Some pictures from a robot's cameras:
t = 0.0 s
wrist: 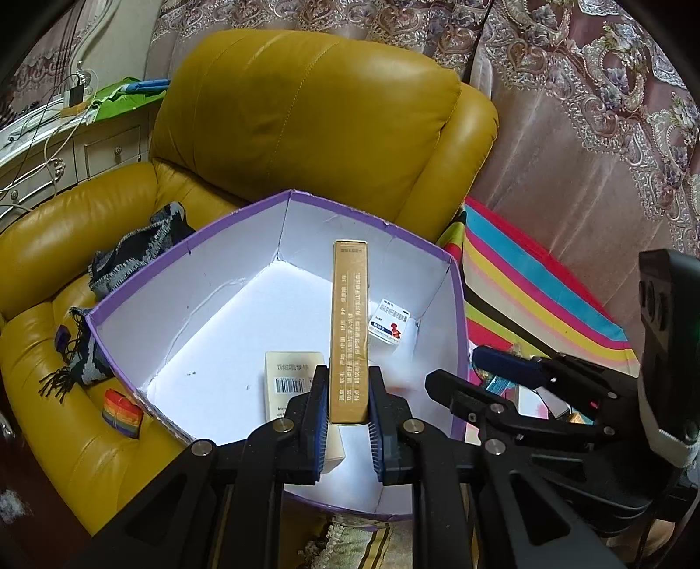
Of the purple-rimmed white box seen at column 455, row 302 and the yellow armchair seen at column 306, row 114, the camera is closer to the purple-rimmed white box.
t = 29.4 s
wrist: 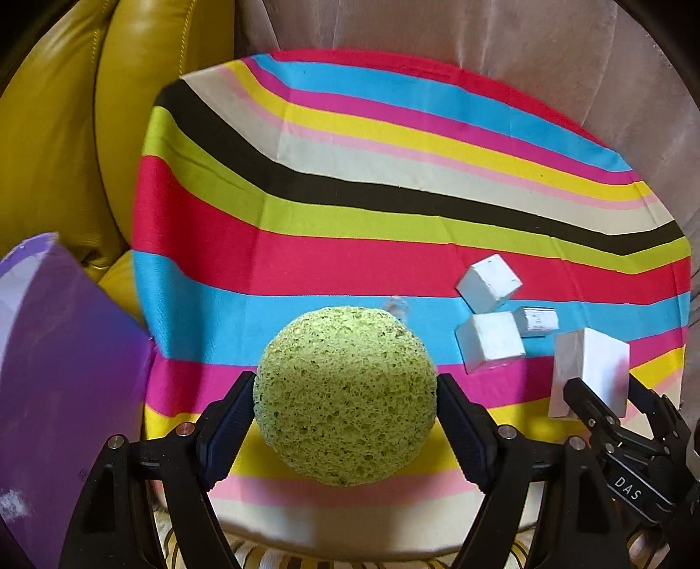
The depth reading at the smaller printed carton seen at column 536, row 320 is 21.0 cm.
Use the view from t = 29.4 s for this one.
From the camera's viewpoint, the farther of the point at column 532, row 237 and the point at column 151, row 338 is the point at column 532, row 237.
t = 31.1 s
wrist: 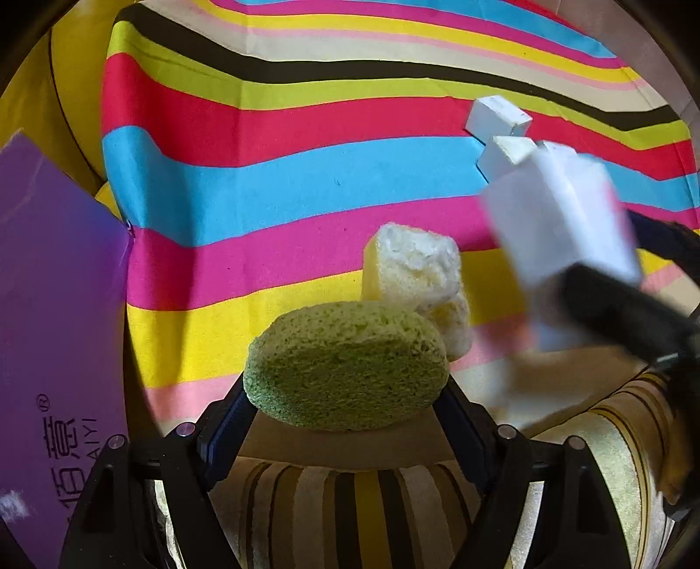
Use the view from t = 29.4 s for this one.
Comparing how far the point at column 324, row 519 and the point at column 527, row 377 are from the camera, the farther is the point at column 527, row 377.
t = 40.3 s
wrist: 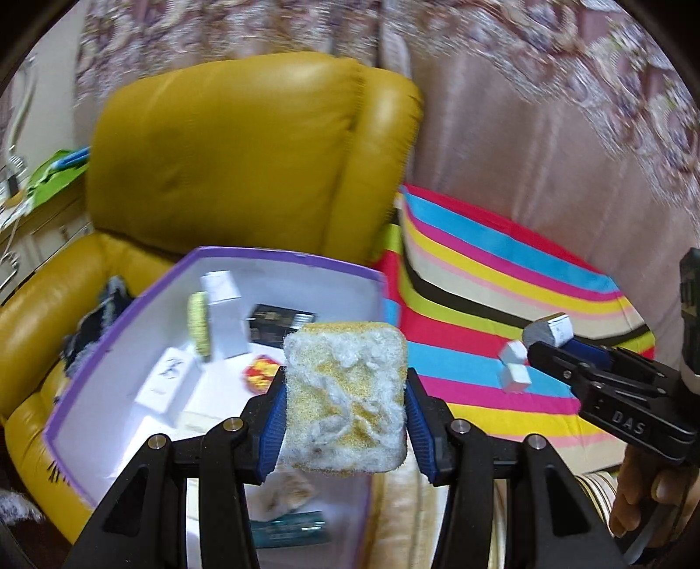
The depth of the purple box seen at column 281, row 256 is 32.1 cm.
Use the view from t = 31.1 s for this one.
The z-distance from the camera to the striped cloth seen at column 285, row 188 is 17.4 cm.
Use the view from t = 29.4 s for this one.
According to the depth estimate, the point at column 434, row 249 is 27.5 cm from the camera.
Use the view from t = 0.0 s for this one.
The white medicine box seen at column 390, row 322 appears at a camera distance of 30.9 cm.
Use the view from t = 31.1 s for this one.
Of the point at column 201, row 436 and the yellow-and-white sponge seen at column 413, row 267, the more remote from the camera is the yellow-and-white sponge seen at column 413, row 267.
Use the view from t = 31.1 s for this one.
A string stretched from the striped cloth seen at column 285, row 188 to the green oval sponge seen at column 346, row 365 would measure 14.1 cm.
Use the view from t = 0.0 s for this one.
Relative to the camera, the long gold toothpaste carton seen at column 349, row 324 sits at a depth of 11.0 cm.
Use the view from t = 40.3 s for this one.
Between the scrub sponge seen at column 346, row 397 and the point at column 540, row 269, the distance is 77.9 cm.
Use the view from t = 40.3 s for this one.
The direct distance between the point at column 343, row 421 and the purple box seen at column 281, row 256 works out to 25.9 cm.
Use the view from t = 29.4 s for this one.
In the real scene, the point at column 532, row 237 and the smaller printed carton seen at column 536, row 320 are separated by 15.9 cm, point to point.
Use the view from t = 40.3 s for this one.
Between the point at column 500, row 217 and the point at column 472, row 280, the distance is 21.2 cm.
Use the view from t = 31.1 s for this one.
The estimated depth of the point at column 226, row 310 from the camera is 15.3 cm.
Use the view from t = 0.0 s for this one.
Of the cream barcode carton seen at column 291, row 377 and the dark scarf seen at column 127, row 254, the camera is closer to the cream barcode carton.
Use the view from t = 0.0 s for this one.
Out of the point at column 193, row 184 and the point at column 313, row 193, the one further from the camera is the point at column 193, row 184.
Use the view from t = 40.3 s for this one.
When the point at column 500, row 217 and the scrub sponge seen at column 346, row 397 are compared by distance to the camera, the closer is the scrub sponge seen at column 346, row 397.
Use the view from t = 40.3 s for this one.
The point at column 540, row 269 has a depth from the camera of 62.5 cm.
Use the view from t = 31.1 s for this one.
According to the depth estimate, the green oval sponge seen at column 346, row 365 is 8.4 cm from the camera.
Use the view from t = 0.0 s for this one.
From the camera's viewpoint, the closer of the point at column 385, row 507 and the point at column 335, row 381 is the point at column 335, row 381.
